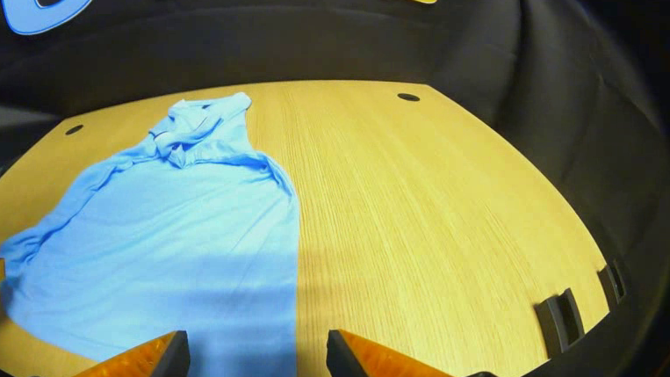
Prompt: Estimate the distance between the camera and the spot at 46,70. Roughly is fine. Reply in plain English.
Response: 35 centimetres, roughly.

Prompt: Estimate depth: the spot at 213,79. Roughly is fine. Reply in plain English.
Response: 61 centimetres from the camera.

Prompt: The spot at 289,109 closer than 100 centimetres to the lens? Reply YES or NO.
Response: YES

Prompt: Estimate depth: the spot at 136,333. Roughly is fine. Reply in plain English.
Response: Estimated at 15 centimetres.

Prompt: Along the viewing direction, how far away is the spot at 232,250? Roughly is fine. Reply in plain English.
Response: Roughly 24 centimetres.

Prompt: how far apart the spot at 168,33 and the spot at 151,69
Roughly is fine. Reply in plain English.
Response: Around 12 centimetres.

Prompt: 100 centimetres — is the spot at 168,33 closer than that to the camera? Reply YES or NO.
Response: YES

